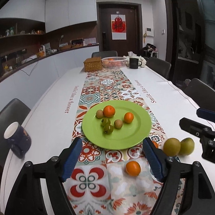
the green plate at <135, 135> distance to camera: 11 in
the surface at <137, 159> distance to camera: 9 in
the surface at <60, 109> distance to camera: 17 in
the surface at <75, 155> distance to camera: 4 in
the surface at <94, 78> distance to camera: 28 in
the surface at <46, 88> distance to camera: 55 in
